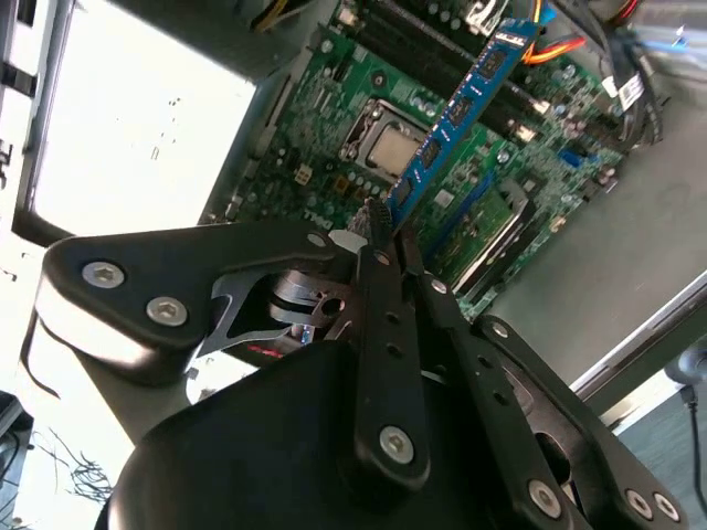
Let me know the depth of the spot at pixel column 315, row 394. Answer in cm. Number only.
7.7
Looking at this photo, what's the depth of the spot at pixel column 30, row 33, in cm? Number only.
16.9
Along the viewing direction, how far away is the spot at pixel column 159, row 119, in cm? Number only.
19.4
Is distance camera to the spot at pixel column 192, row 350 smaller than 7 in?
Yes
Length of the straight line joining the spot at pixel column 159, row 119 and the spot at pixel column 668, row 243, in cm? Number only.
30.2
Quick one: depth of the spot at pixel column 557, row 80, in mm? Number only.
306
